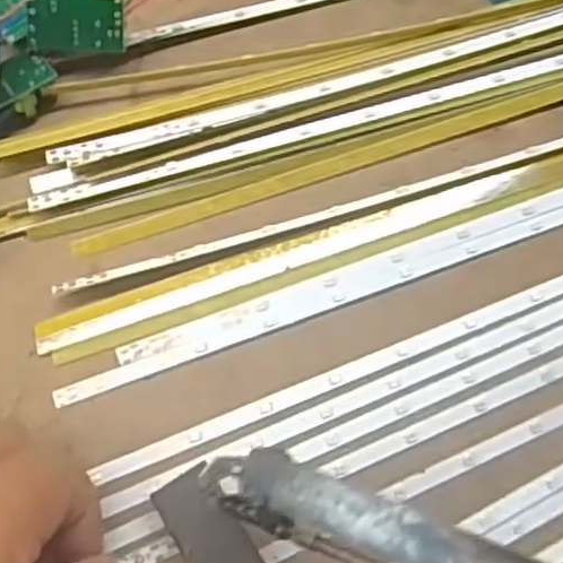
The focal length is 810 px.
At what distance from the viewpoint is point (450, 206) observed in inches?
11.65

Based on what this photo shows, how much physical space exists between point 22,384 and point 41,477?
0.173 ft

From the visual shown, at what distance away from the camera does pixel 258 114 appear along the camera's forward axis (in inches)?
11.39

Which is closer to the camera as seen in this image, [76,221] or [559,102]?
[76,221]

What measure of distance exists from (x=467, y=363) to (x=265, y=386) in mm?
69

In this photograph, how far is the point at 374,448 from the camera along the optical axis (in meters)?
0.276

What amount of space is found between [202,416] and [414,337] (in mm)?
77

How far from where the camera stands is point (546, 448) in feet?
0.923

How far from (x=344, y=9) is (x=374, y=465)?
0.169 metres

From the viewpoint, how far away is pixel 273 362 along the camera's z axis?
0.280 metres

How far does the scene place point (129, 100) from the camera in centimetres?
29.6

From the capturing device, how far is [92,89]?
0.296m

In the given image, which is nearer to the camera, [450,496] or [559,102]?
[450,496]

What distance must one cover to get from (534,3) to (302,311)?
0.154 metres

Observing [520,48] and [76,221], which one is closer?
[76,221]

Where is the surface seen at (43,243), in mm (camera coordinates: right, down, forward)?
(-84, -13, 279)

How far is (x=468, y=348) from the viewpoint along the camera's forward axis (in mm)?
286

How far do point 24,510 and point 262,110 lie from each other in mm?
157

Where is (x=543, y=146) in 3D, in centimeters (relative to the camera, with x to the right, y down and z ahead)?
(9.5, -5.0, 30.3)

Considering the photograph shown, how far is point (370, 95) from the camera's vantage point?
11.72 inches

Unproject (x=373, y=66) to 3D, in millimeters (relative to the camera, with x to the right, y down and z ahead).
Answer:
(34, -81, 301)
